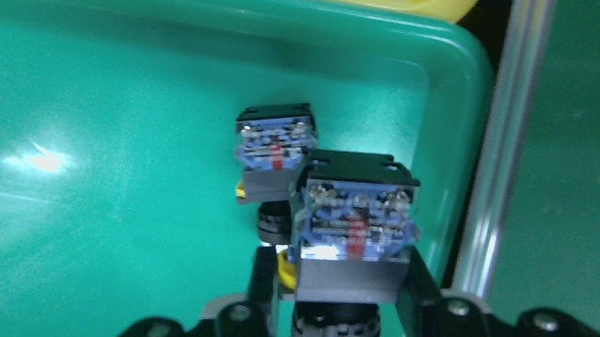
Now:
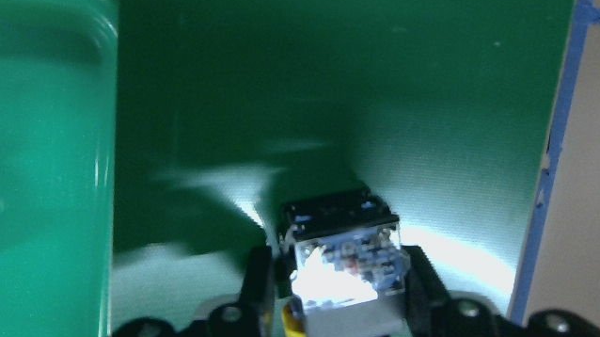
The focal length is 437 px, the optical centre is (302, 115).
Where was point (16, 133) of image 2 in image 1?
[350, 144]
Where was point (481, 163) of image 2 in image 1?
out of view
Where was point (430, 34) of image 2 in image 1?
out of view
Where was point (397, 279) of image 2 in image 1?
moved
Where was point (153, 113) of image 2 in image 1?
[548, 146]
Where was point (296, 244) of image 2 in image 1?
moved
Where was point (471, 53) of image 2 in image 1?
out of view
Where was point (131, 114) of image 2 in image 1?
[529, 146]
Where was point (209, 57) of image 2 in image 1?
out of view
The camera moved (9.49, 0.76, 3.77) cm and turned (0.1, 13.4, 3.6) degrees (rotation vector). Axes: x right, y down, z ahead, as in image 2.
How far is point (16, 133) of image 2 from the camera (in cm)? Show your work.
Match in image 1: (350, 144)
Lens distortion: small
With the camera's turn undone = (350, 144) rotated by (-0.1, -13.4, -3.6) degrees = (249, 145)
Disparity in x = 249 - 16 = 233 px
Pixels from centre = 249 - 302 = -53 px
Depth = (focal length * move right - pixels from centre * move ahead) / disparity = (437 * 9.49 - (-53) * 3.77) / 233 = (4147.13 - (-199.81)) / 233 = 4346.94 / 233 = 18.7 cm
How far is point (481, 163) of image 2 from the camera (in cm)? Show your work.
Match in image 1: out of view, so can't triangulate
Estimated depth: about 15.8 cm
